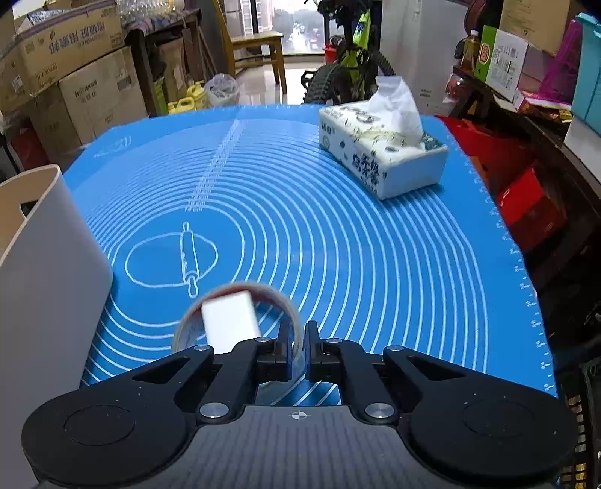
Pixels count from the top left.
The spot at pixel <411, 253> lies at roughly 229 mm from the camera.
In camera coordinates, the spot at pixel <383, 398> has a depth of 62 mm.
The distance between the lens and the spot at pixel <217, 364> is 85 mm.
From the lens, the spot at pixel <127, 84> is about 756 mm away.
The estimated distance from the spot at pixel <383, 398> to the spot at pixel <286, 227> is 204 mm.
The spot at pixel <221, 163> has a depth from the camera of 324 mm.
